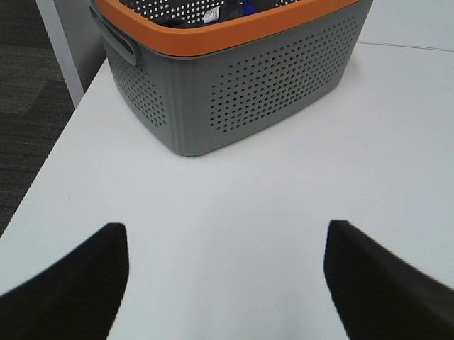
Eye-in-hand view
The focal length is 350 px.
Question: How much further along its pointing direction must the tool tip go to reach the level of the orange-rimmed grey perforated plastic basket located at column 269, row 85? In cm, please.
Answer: roughly 34.6 centimetres

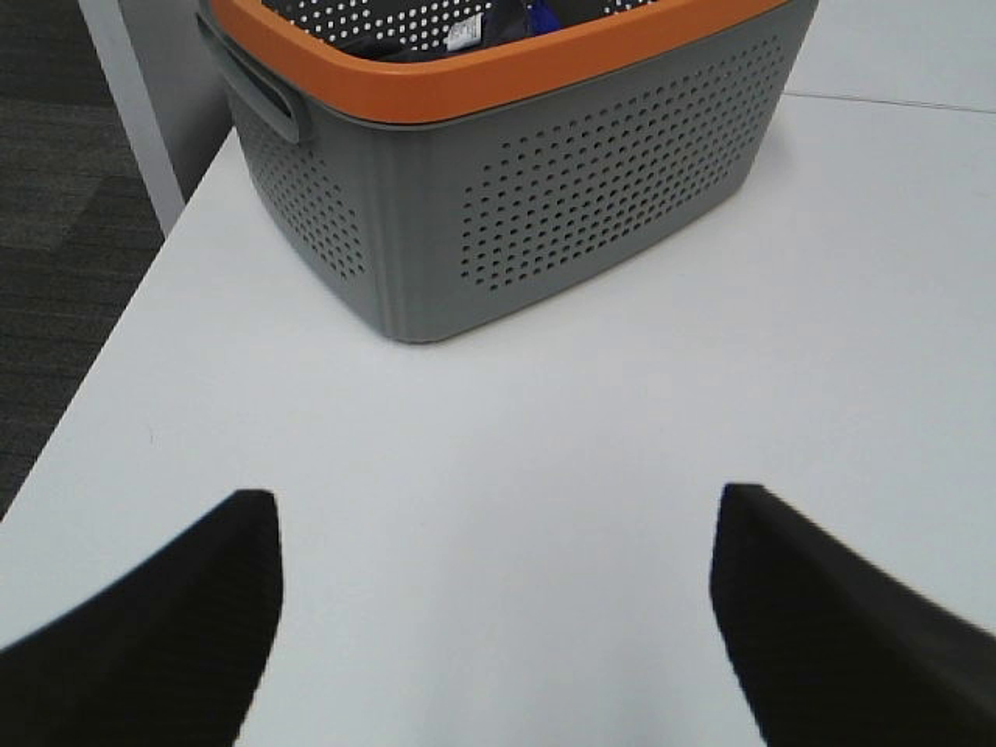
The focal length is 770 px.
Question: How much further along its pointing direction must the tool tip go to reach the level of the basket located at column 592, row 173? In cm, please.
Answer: roughly 34.4 centimetres

